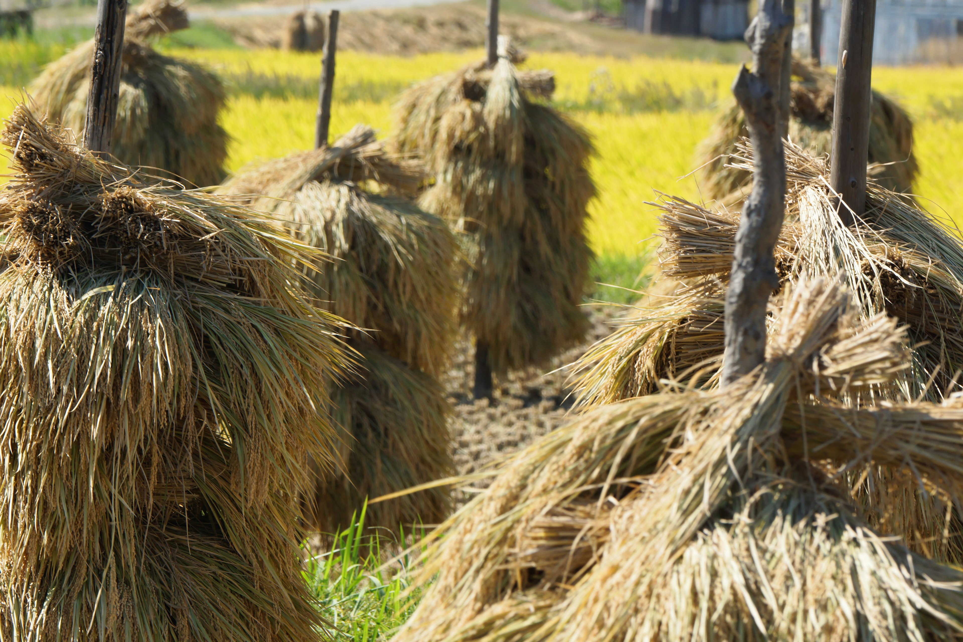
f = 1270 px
Question: Say how far the rice straw bundle at x=386, y=313 is from the wooden stake at x=326, y=81. Reply in plain English.
Answer: ~89 centimetres

Question: From where this photo was taken, how far away is the wooden stake at x=326, y=81? Reply in plain English.
Answer: Depth: 466 centimetres.

Question: Which object has the greater depth, the rice straw bundle at x=386, y=313 or point x=67, y=547? Reply in plain English.
Answer: the rice straw bundle at x=386, y=313

Question: need distance point x=679, y=450 to point x=67, y=547
Reply in plain English.
Answer: About 151 centimetres.

Question: How far into the scene is point x=679, y=450, counting from the camera? Reply in plain English.
Answer: Roughly 272 centimetres from the viewpoint.

